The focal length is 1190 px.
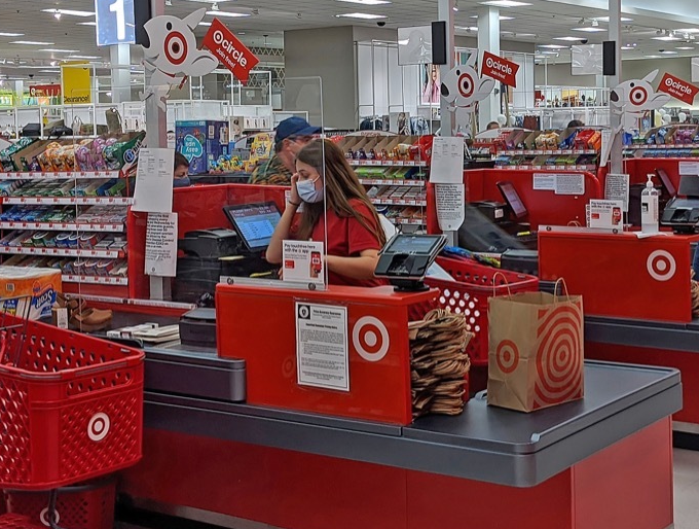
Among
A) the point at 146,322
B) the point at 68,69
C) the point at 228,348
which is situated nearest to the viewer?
the point at 228,348

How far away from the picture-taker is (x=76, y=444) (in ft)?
11.5

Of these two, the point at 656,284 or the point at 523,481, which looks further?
the point at 656,284

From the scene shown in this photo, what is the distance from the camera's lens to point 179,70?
5.06m

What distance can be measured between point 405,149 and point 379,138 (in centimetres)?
42

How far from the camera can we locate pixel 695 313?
18.6ft

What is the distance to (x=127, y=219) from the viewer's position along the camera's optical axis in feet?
17.7

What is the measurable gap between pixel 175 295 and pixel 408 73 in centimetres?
1164

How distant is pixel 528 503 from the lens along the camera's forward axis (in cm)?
381

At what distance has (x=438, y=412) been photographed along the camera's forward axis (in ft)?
12.7

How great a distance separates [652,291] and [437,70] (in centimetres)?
227

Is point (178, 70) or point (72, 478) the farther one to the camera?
point (178, 70)

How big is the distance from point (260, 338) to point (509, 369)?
842mm

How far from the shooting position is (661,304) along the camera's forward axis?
565 cm

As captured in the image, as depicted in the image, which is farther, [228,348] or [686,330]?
[686,330]

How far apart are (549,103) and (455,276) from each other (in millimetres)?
13506

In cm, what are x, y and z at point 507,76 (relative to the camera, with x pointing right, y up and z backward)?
(104, 124, -807)

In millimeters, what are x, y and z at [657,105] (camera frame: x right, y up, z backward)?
(2030, 1046, -8070)

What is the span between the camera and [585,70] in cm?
1149

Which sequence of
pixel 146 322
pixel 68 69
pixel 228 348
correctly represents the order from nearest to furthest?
pixel 228 348 → pixel 146 322 → pixel 68 69

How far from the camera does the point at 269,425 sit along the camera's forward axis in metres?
4.00

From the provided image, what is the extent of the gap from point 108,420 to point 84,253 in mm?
2228

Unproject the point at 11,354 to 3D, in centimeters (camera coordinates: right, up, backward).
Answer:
(-119, -32, -415)
